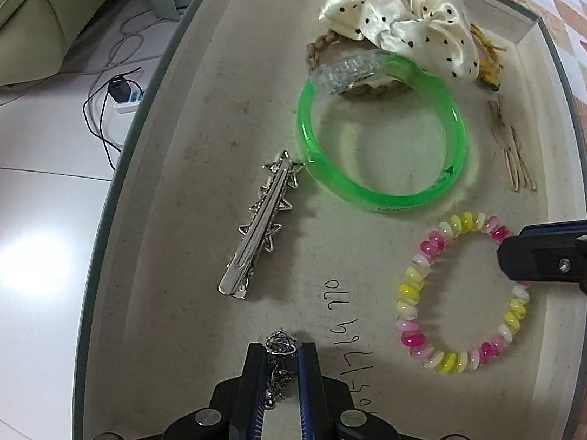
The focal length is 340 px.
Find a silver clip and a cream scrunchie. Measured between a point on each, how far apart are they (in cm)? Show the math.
Silver clip: pixel (257, 233), depth ≈ 12.8 cm
Cream scrunchie: pixel (414, 18), depth ≈ 10.6 cm
Difference in the image plane ≈ 11.5 cm
Depth difference = 12.8 - 10.6 = 2.2 cm
Distance = sqrt(difference in the image plane^2 + depth difference^2) = sqrt(11.5^2 + 2.2^2) = 11.7 cm
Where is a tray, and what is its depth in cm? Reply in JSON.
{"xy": [158, 336], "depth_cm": 12.8}
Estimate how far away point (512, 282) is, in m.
0.133
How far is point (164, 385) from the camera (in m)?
0.125
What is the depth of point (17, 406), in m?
0.646
